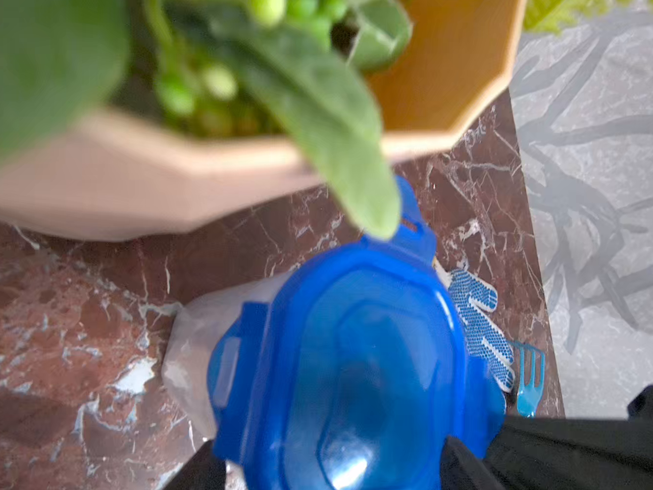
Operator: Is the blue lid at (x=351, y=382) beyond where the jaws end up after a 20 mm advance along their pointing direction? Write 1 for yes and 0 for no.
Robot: 0
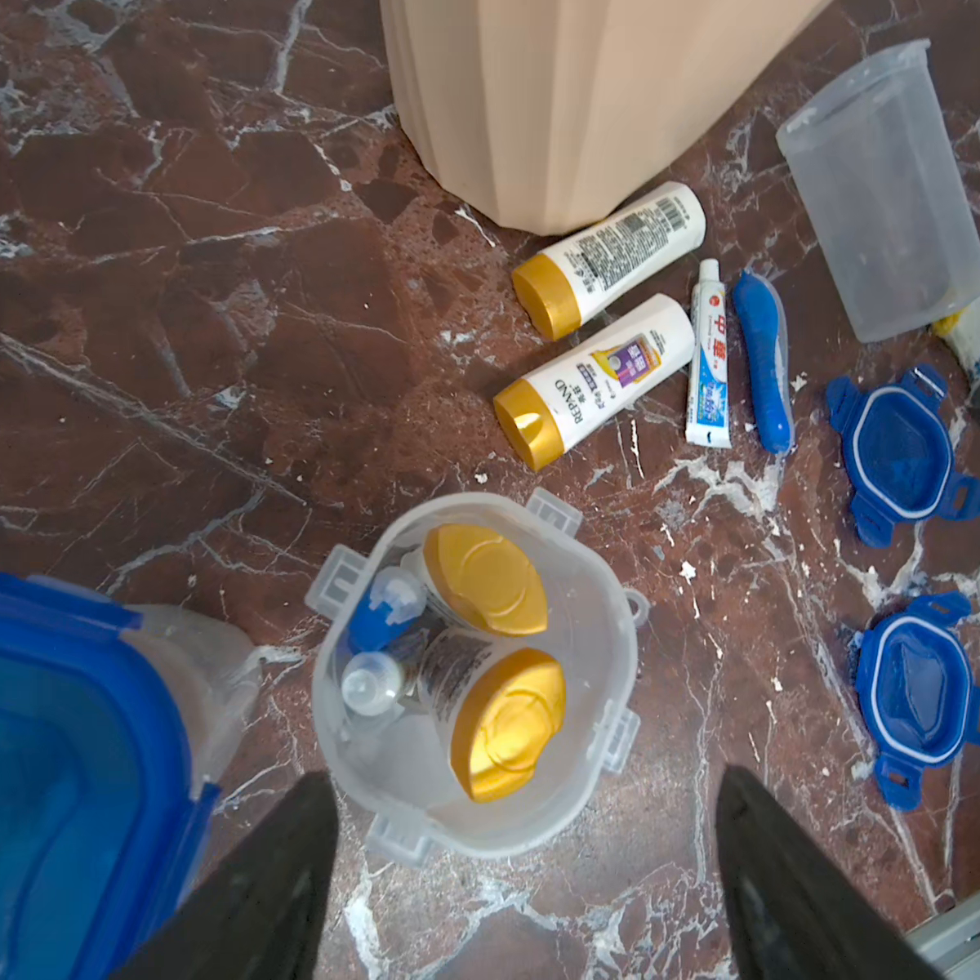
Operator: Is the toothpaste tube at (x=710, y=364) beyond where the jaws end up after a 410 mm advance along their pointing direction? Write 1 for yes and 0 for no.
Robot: 0
